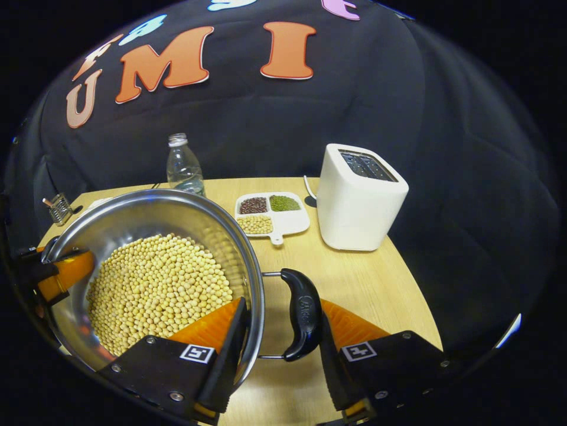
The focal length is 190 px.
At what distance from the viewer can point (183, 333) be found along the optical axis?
73 millimetres

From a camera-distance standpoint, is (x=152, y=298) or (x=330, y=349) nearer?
(x=330, y=349)

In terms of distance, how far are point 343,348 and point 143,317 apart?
0.595ft

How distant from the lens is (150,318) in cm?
12.6

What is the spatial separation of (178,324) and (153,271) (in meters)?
0.077

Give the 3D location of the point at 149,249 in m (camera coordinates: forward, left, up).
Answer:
(0.197, 0.166, -0.047)

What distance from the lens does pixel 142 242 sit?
202mm

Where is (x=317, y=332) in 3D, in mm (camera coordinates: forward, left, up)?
(94, -22, -80)

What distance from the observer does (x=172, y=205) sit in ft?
0.643

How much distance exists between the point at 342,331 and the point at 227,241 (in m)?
0.129

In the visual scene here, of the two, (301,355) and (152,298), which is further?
(152,298)

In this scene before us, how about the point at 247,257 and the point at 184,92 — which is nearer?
the point at 247,257

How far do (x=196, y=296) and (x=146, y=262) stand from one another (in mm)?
84

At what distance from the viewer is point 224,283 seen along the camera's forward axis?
177 mm

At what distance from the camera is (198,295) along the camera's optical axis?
6.37 inches

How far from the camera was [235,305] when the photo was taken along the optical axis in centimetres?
11.6

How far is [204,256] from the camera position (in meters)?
0.201

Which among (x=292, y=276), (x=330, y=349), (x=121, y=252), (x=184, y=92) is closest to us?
(x=330, y=349)

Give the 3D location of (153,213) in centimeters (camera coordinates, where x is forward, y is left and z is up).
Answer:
(20.1, 15.9, 0.4)

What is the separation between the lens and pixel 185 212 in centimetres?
19.8

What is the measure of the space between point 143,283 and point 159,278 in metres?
0.023

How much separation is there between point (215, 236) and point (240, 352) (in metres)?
0.131

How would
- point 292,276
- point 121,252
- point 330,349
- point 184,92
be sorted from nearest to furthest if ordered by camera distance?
point 330,349 → point 292,276 → point 121,252 → point 184,92
